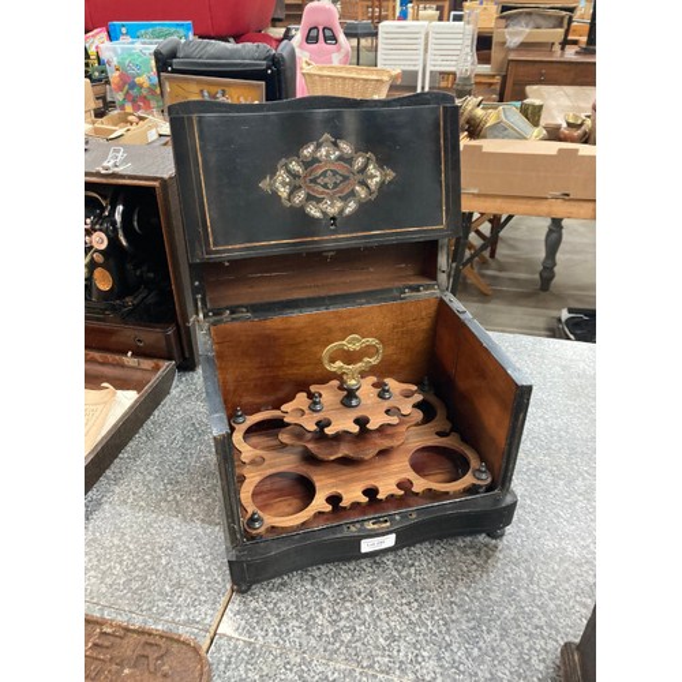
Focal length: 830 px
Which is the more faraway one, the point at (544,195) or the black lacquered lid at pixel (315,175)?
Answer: In this photo, of the point at (544,195) and the black lacquered lid at pixel (315,175), the more distant one is the point at (544,195).
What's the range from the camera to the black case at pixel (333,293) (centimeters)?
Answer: The distance from the camera to the black case at pixel (333,293) is 94.5 centimeters.
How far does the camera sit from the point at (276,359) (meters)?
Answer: The camera is separated from the point at (276,359) by 0.947 meters.
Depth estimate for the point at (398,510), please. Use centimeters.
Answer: The point at (398,510) is at a depth of 83.5 centimeters.
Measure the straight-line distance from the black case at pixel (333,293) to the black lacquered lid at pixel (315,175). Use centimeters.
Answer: The real-world distance between the black case at pixel (333,293) and the black lacquered lid at pixel (315,175) is approximately 13.5 centimeters.
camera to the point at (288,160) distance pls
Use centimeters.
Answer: The distance from the camera to the point at (288,160) is 88.8 centimeters.
